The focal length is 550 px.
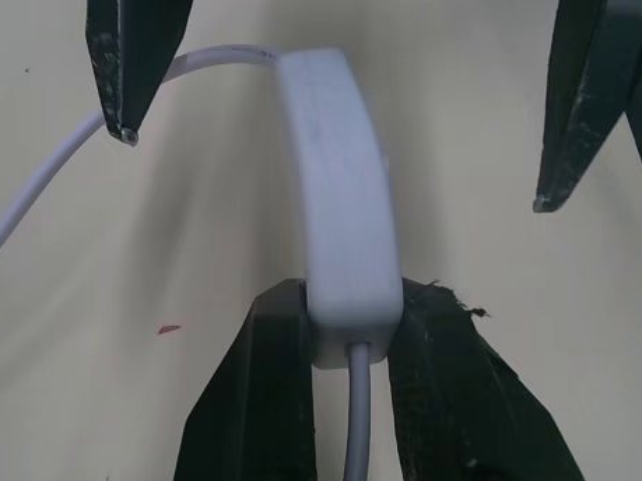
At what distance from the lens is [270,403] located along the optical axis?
0.213 feet

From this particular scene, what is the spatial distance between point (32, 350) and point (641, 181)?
0.717 ft

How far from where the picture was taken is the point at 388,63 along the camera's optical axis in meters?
0.249

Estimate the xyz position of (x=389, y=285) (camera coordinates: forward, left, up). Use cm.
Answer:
(7.9, -1.0, -0.6)

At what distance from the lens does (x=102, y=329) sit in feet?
0.557

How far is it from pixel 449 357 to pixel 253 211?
135 millimetres

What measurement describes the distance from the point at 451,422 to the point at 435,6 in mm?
258

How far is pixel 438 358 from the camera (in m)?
0.070

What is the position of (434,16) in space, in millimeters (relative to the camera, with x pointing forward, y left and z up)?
(272, -55, 110)

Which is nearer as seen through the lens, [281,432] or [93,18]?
[281,432]

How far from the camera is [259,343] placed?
0.238ft

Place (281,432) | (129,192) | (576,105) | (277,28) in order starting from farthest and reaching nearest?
1. (277,28)
2. (129,192)
3. (576,105)
4. (281,432)

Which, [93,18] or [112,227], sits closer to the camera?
[93,18]

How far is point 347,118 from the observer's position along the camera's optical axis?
9.3 cm

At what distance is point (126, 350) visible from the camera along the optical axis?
6.52 inches

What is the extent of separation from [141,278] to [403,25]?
0.175 metres

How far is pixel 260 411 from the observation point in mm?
64

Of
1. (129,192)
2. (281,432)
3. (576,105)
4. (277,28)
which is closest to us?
(281,432)

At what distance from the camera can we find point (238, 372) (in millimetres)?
71

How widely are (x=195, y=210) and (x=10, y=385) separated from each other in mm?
82

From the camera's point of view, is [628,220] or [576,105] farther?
[628,220]

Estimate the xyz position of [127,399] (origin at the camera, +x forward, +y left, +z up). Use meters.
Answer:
(0.156, 0.056, -0.046)

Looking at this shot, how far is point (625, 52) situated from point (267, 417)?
0.239 feet
